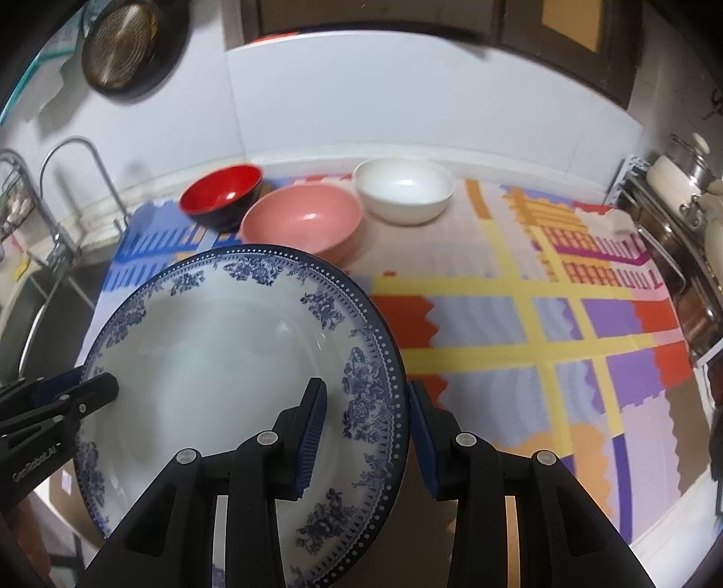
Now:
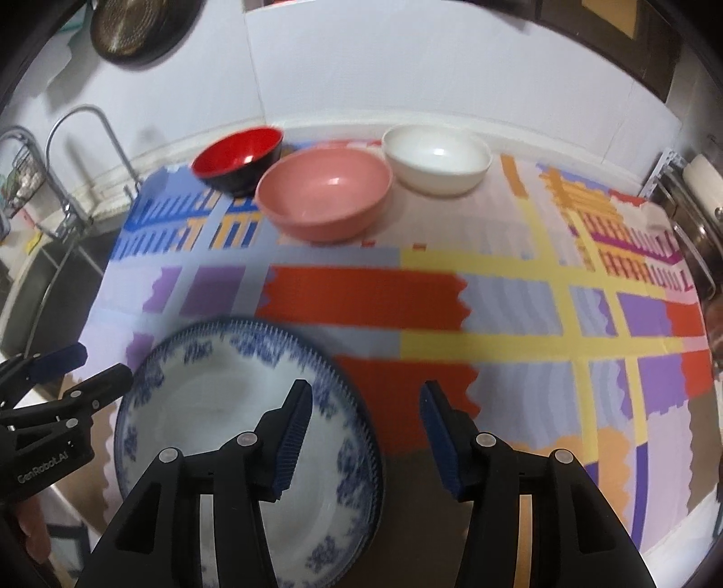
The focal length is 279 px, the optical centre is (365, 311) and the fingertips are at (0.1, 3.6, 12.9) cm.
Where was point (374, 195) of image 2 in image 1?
[347, 229]
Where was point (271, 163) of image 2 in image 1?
[252, 200]
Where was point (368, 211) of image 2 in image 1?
[342, 244]
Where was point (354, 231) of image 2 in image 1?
[330, 262]
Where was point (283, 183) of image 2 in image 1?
[264, 220]
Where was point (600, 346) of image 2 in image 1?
[566, 350]
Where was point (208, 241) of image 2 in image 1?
[197, 274]
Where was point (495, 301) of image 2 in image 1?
[460, 317]
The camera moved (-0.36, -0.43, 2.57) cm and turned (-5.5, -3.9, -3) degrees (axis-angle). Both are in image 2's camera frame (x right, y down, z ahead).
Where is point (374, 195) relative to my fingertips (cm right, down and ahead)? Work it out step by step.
In image 1: (347, 229)
Lens distortion: small
Without the rotation = (347, 229) rotated by (5.5, 3.9, 3) degrees = (371, 199)
Parallax in y = 199 - 195 = 4 px, too small to triangulate
Depth ~ 24.5 cm
Right of the camera ~ 0.8 cm
Down from the camera ~ -10.8 cm
Offset = (right, down, depth) - fingertips = (0.8, -10.8, 24.5) - (0.1, 3.6, 12.9) = (0.7, -14.4, 11.6) cm
Between the fingers? no
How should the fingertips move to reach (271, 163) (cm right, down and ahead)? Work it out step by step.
In image 1: (252, 200)
Lens distortion: too large to triangulate
Depth ~ 26.4 cm
Right of the camera ~ -10.4 cm
Down from the camera ~ -16.4 cm
Offset = (right, down, depth) - fingertips = (-10.4, -16.4, 26.4) - (0.1, 3.6, 12.9) = (-10.5, -20.0, 13.5) cm
Between the fingers? no
